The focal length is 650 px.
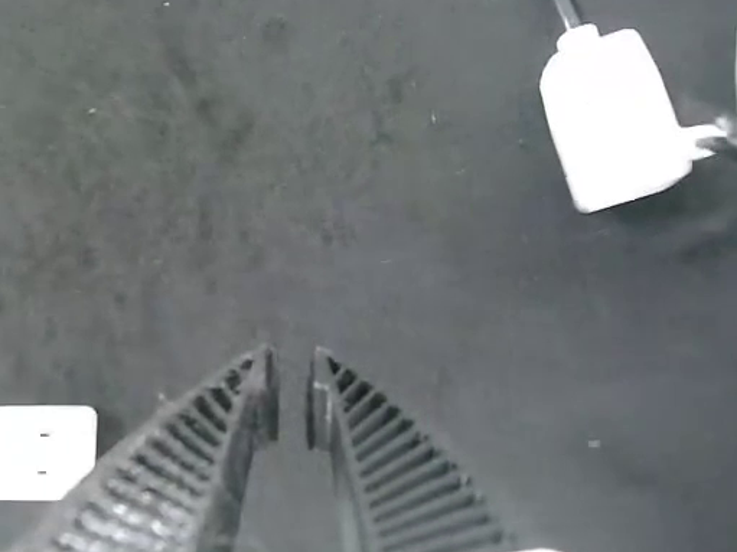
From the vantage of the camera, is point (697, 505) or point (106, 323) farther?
point (106, 323)

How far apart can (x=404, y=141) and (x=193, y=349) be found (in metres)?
0.099

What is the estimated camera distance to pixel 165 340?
0.218 metres

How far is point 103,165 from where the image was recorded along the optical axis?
22.7cm

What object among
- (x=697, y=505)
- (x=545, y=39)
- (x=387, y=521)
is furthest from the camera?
(x=545, y=39)

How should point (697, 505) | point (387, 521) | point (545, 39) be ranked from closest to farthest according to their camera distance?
point (387, 521), point (697, 505), point (545, 39)

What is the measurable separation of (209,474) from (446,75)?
16.4 cm

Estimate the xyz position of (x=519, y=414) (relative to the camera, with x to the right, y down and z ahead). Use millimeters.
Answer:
(46, 42, 204)

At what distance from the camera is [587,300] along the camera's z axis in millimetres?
207

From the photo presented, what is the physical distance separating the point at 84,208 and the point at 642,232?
7.29 inches

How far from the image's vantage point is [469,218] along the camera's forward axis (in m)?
0.213

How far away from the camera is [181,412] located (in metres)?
0.105

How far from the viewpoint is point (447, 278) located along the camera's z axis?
0.693 ft

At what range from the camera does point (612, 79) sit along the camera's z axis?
198mm

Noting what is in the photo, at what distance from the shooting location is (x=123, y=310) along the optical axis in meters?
0.221

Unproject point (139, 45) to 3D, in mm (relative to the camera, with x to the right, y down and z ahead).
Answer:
(-81, -82, 230)

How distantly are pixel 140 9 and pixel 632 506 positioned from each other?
23.0 centimetres

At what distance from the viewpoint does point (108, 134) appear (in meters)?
0.228

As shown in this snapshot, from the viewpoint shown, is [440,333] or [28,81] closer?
[440,333]

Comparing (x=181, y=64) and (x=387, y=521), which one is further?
(x=181, y=64)

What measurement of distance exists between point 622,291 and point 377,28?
116 millimetres

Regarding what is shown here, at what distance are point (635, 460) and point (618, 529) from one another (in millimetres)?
21

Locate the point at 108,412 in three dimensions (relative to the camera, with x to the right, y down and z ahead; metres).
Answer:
(-0.088, 0.047, 0.218)
